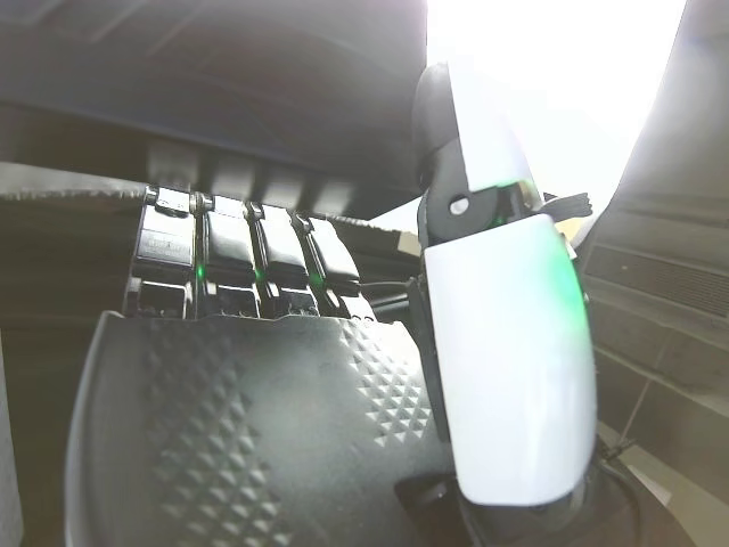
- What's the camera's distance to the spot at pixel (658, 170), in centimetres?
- Depth: 153.1 cm.
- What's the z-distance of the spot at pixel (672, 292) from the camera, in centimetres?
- I'd estimate 157.0 cm.
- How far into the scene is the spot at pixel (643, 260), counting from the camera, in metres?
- Roughly 1.638 m.
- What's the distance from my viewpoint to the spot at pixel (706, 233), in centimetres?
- 144.4 cm.
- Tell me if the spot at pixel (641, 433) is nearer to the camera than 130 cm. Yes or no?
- No
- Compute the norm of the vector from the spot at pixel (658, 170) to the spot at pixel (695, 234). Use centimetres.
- I get 29.8 cm.
